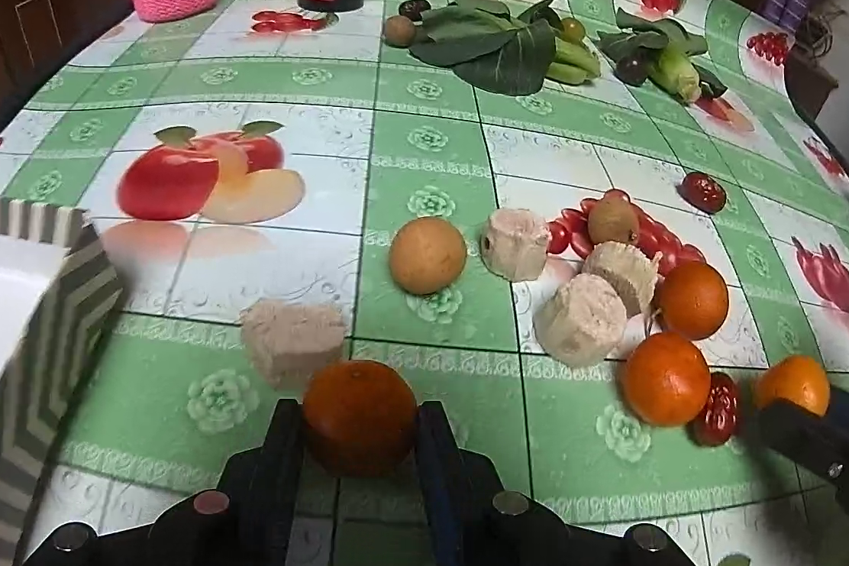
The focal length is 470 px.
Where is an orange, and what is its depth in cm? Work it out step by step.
Location: (360, 410)
Edge pixels: (359, 360), (359, 476)
Span in pixels = 476 - 360 = 116 px
Physical span ≈ 2.9 cm
Distance from the camera = focal length × physical span / span in pixels = 470 × 2.9 / 116 = 11.8 cm
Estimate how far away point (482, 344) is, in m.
0.159
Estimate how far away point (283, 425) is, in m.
0.105
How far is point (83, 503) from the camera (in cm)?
11.6
